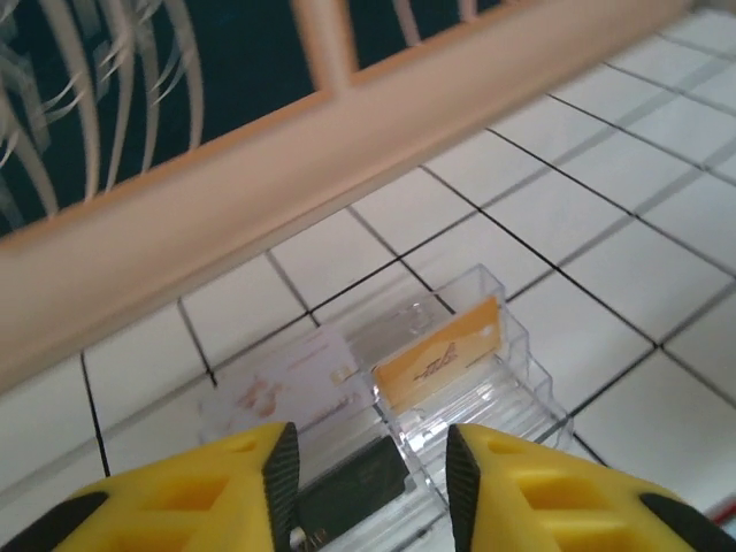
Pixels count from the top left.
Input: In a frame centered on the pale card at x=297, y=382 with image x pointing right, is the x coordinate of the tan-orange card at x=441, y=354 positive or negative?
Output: positive
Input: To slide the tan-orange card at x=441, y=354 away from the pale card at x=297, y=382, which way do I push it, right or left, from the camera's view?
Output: right
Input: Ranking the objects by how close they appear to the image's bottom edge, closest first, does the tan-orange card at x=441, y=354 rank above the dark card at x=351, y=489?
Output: no
